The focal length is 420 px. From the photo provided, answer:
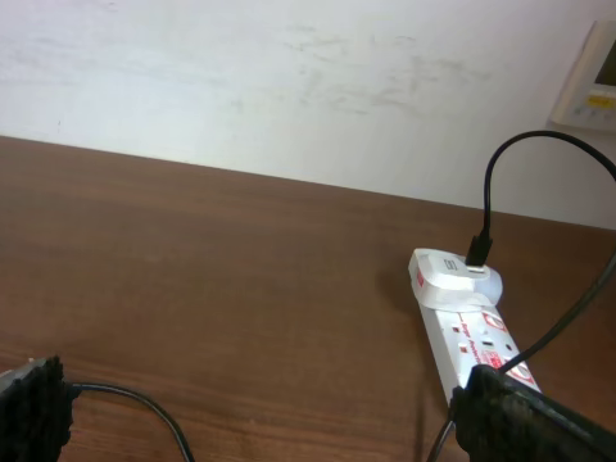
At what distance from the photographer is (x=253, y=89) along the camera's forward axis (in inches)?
22.22

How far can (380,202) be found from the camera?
61.4cm

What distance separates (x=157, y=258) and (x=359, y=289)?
204mm

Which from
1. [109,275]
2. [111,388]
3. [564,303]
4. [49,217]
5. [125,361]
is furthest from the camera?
[564,303]

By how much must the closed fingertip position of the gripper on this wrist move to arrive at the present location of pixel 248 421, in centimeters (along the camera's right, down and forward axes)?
(-3.0, 9.1, 17.7)

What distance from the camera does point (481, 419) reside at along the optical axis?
8.9 centimetres

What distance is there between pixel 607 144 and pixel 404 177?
26.7 centimetres

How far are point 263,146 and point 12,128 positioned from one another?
386 millimetres

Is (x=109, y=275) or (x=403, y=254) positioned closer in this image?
(x=109, y=275)

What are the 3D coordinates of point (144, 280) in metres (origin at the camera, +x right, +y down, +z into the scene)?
(-0.150, 0.046, 0.371)

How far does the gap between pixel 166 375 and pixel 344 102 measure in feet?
1.399

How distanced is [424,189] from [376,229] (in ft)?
0.470

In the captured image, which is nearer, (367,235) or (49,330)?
(49,330)

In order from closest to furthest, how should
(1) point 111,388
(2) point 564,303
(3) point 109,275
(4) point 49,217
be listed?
(1) point 111,388 → (3) point 109,275 → (4) point 49,217 → (2) point 564,303

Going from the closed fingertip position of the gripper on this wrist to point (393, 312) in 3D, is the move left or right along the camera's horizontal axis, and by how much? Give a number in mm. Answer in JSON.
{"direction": "right", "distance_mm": 88}

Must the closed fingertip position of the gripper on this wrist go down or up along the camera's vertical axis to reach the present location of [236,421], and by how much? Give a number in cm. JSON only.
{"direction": "down", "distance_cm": 9.0}

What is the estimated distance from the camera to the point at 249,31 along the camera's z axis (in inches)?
20.82

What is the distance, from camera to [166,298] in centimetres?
35.6

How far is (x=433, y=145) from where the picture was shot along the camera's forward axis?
0.605m

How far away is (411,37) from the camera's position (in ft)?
1.757

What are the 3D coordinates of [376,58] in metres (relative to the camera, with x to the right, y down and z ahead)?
(0.088, -0.223, 0.547)

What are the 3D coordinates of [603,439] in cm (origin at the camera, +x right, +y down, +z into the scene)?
(4.5, 3.2, 6.7)

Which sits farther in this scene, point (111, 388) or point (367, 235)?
point (367, 235)

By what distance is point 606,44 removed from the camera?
0.528 meters

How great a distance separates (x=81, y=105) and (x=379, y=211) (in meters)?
0.453

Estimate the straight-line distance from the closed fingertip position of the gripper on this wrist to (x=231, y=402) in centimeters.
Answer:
20.8

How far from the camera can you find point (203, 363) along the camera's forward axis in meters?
0.304
